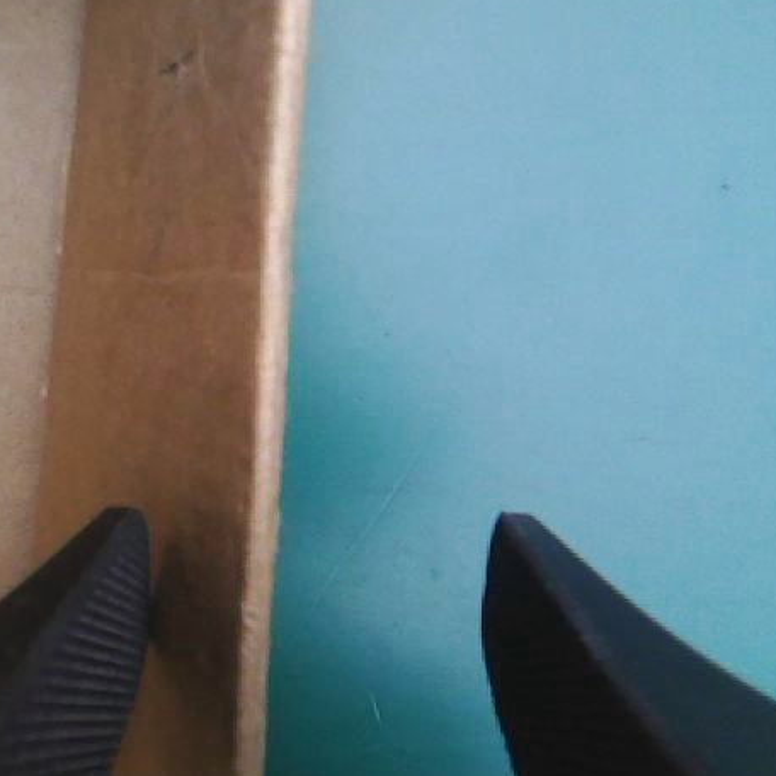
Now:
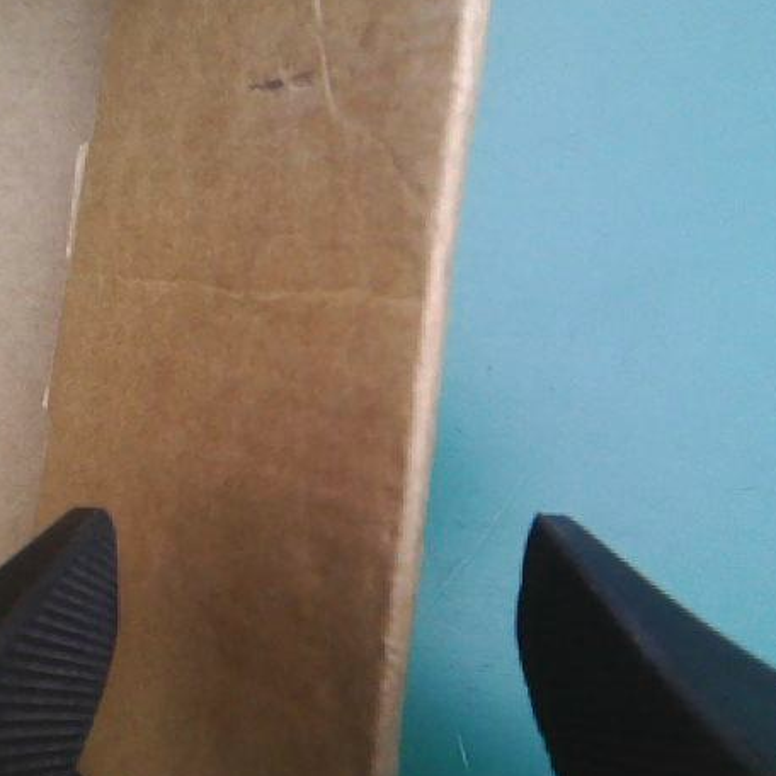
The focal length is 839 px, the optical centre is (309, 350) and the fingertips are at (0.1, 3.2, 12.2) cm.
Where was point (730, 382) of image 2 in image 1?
[620, 334]
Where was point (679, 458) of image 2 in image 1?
[574, 413]
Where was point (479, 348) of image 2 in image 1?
[376, 315]
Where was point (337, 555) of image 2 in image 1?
[208, 525]
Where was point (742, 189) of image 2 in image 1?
[624, 141]
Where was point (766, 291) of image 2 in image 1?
[651, 242]
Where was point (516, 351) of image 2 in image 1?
[412, 315]
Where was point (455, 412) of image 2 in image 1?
[354, 381]
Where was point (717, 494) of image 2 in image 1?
[612, 446]
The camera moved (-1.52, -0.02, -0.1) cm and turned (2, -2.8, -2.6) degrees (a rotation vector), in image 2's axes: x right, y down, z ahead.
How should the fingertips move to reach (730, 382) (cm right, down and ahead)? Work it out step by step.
In image 1: (620, 334)
Lens distortion: small
Corrected for the turn = (620, 334) rotated by (-2, 2.8, 2.6) degrees = (667, 379)
Parallax in x = 667 - 730 = -63 px
Pixels from centre = 667 - 309 = 358 px
Depth = (focal length × move right - pixels from centre × move ahead) / parallax = (839 × (-1.52) - 358 × (-0.1)) / (-63) = (-1275.28 - (-35.8)) / (-63) = -1239.48 / (-63) = 19.7 cm
Right of the camera = (x - centre x) × depth / focal length = (730 - 309) × 19.7 / 839 = 9.9 cm
Down from the camera = (y - centre y) × depth / focal length = (382 - 350) × 19.7 / 839 = 0.8 cm
From the fingertips = (right, down, depth) - fingertips = (9.9, 0.8, 19.7) - (0.1, 3.2, 12.2) = (9.8, -2.4, 7.5) cm
Would closing now pinch that exact spot? no
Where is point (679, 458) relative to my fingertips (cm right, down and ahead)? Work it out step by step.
In image 1: (574, 413)
Lens distortion: small
Corrected for the turn = (574, 413) rotated by (-2, 2.8, 2.6) degrees = (617, 457)
Parallax in x = 617 - 679 = -62 px
Pixels from centre = 617 - 309 = 308 px
Depth = (focal length × move right - pixels from centre × move ahead) / parallax = (839 × (-1.52) - 308 × (-0.1)) / (-62) = (-1275.28 - (-30.8)) / (-62) = -1244.48 / (-62) = 20.1 cm
Right of the camera = (x - centre x) × depth / focal length = (679 - 309) × 20.1 / 839 = 8.9 cm
Down from the camera = (y - centre y) × depth / focal length = (458 - 350) × 20.1 / 839 = 2.6 cm
From the fingertips = (right, down, depth) - fingertips = (8.9, 2.6, 20.1) - (0.1, 3.2, 12.2) = (8.8, -0.6, 7.9) cm
Would closing now pinch that exact spot? no
